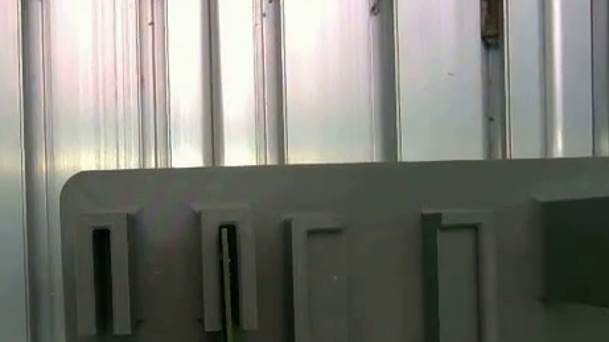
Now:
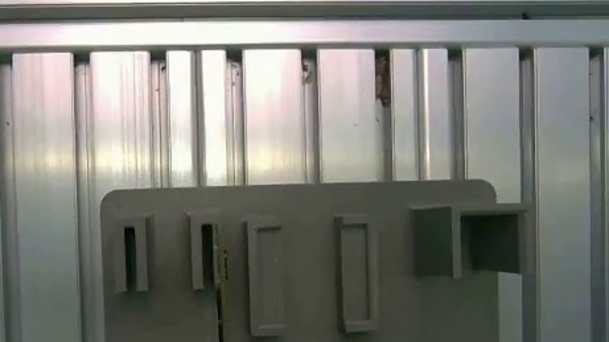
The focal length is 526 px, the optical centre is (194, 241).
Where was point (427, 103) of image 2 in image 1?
[558, 42]
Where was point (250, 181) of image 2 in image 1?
[291, 161]
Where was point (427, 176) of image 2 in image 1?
[558, 153]
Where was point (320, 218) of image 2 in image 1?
[401, 216]
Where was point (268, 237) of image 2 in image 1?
[324, 244]
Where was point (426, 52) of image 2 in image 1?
out of view
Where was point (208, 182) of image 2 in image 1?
[226, 163]
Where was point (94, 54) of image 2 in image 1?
out of view
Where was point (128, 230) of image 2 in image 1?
[100, 233]
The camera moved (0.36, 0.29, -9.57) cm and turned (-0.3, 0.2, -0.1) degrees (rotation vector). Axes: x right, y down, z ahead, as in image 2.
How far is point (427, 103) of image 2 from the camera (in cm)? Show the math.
Same point in image 1: (558, 42)
Lens distortion: small
Corrected for the turn = (558, 42) rotated by (0.3, -0.2, 0.1) degrees = (556, 40)
Parallax in x = 556 - 427 = 129 px
Pixels from centre = 556 - 194 = 362 px
Depth = (focal length * move right - pixels from centre * move ahead) / parallax = (526 * 0.36 - 362 * (-9.57)) / 129 = (189.36 - (-3464.34)) / 129 = 3653.7 / 129 = 28.3 cm
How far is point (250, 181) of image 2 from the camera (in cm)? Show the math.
Same point in image 1: (291, 161)
Lens distortion: small
Corrected for the turn = (291, 161) rotated by (0.3, -0.2, 0.1) degrees = (289, 158)
Parallax in x = 289 - 250 = 39 px
Pixels from centre = 289 - 194 = 95 px
Depth = (focal length * move right - pixels from centre * move ahead) / parallax = (526 * 0.36 - 95 * (-9.57)) / 39 = (189.36 - (-909.15)) / 39 = 1098.51 / 39 = 28.2 cm
